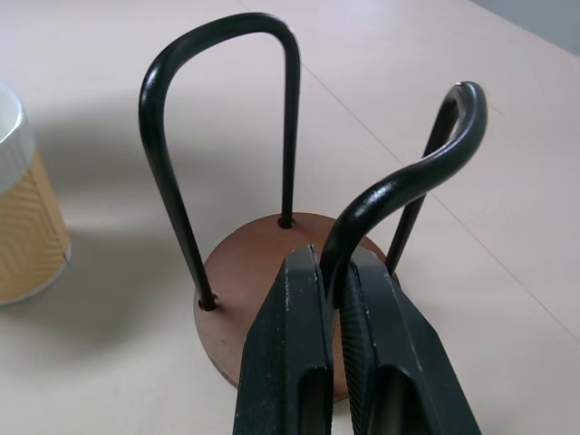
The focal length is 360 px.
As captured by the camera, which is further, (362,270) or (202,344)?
(202,344)

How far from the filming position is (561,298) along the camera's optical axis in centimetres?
21.3

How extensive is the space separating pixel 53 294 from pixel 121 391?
65 mm

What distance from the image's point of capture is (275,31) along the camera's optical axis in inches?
4.63

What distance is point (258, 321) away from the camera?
69mm

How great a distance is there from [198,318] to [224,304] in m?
0.014

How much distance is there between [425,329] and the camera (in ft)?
0.218

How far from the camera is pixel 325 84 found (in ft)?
1.164

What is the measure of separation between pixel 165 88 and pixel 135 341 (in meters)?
0.127

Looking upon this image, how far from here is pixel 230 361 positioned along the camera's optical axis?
0.165 m

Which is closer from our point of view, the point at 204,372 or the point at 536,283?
the point at 204,372

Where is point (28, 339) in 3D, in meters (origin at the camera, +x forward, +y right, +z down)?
(0.165, -0.121, 0.058)

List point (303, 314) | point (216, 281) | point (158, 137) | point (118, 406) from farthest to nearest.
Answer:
1. point (216, 281)
2. point (118, 406)
3. point (158, 137)
4. point (303, 314)

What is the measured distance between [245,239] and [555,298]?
0.626 ft

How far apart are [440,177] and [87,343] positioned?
17.2 cm

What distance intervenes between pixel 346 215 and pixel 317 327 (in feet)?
0.077

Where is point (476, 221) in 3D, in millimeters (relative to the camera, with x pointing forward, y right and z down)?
(248, 134, 3)

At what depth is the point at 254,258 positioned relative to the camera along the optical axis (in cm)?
20.1

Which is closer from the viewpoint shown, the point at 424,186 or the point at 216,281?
the point at 424,186

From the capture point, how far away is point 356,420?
0.228 ft

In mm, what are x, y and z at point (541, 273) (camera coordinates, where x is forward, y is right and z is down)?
(225, 164, 36)

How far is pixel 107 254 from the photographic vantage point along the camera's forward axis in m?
0.199

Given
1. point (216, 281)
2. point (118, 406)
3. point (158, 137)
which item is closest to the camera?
point (158, 137)
